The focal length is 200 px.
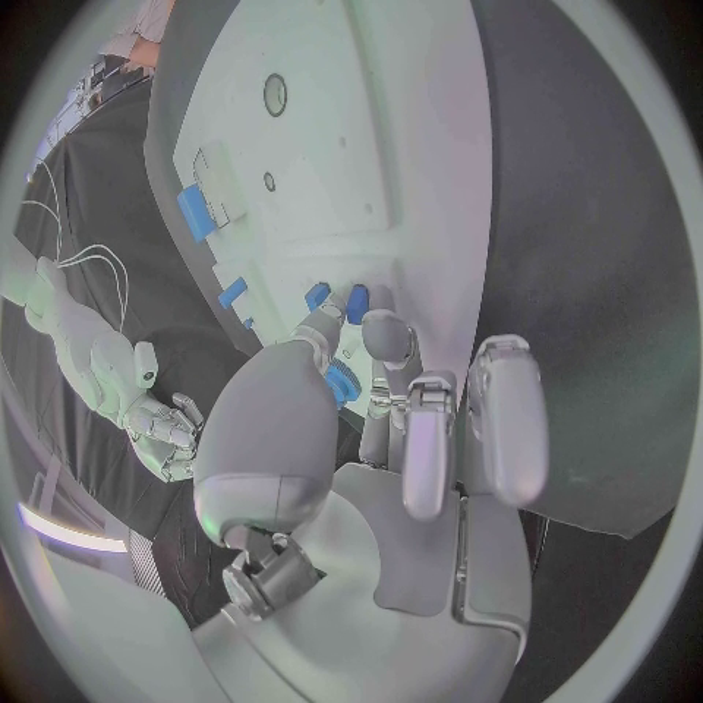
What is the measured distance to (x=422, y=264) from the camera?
0.106 meters

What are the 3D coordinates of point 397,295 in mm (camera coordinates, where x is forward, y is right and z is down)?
(127, 28, -30)

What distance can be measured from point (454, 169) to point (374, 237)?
56 millimetres

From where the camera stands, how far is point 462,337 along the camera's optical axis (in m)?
0.117

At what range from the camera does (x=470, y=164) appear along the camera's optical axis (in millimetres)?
64

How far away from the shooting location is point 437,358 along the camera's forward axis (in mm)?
140

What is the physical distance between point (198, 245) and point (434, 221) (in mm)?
503

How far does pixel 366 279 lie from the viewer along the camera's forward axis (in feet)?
0.427

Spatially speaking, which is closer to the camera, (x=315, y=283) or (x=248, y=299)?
(x=315, y=283)

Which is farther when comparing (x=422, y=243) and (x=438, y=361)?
(x=438, y=361)

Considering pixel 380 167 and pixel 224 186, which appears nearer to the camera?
pixel 380 167

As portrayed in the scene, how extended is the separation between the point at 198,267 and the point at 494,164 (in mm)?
647

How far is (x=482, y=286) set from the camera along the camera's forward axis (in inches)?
3.63

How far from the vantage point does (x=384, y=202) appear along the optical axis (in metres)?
0.091

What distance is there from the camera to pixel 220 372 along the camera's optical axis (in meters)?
1.053

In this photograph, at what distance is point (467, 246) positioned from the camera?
0.282 ft

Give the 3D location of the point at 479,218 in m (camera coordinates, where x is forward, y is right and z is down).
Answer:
(0.075, 0.059, -0.051)

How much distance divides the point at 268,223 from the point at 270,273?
0.209ft

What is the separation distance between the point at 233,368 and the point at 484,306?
4.338ft

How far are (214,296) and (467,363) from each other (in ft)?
2.021

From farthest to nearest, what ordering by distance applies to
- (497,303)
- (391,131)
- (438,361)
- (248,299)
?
1. (248,299)
2. (438,361)
3. (497,303)
4. (391,131)

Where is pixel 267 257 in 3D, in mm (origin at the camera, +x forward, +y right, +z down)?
(195, -95, -84)

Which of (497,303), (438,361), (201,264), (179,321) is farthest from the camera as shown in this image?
(179,321)
